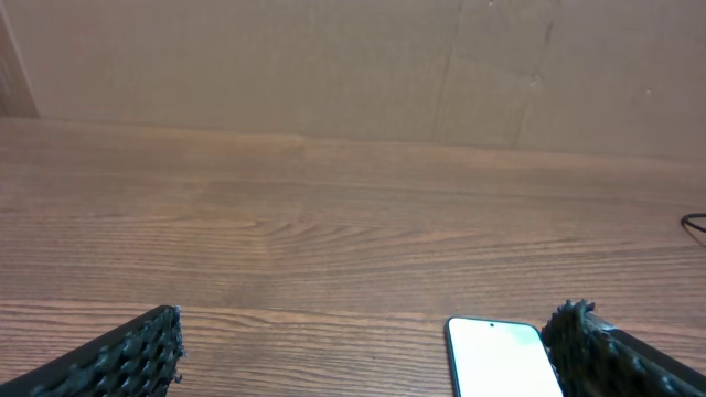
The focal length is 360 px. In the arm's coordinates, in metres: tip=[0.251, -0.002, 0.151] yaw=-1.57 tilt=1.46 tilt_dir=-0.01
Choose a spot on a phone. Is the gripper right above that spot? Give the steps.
Phone: pixel (501, 365)
Spot straight below the gripper: below the picture
Error right in the picture: about 0.124 m
Error up in the picture: about 0.094 m
Picture right, in the arm's axes = (cos(yaw), sin(yaw)) = (cos(-1.57), sin(-1.57)) = (0.001, -1.000)
Picture up, in the arm's axes = (-sin(yaw), cos(yaw)) = (1.000, 0.001)
Move = error right * picture right + error up * picture up = 0.124 * (0.001, -1.000) + 0.094 * (1.000, 0.001) = (0.094, -0.124) m
Target = tip + move = (0.251, -0.002) + (0.094, -0.124) = (0.345, -0.126) m
Length of the move = sqrt(0.094^2 + (-0.124)^2) = 0.156 m
Lined up (within 0.02 m)? 0.156 >= 0.02, so no
